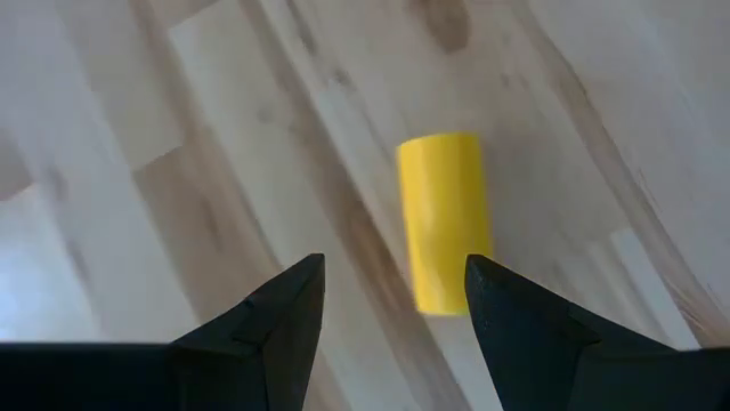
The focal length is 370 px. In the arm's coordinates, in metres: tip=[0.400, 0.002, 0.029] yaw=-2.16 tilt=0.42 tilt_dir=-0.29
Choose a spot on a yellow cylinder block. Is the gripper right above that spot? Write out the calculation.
Yellow cylinder block: at (444, 223)
Spot straight below the gripper: (404, 266)
Gap right in the image ≈ 0.013 m
Gap up in the image ≈ 0.015 m
Image right, in the arm's axes = (cos(yaw), sin(yaw)) = (cos(-2.16), sin(-2.16)) = (-0.556, -0.831)
Image up, in the arm's axes = (-sin(yaw), cos(yaw)) = (0.831, -0.556)
Move = gap right * image right + gap up * image up = 0.013 * (-0.556, -0.831) + 0.015 * (0.831, -0.556) = (0.005, -0.019) m
Goal = tip + move = (0.400, 0.002) + (0.005, -0.019) = (0.405, -0.017) m
Distance to move = sqrt(0.005^2 + (-0.019)^2) = 0.01965 m
Lined up (within 0.02 m)? 0.01965 < 0.02, so yes
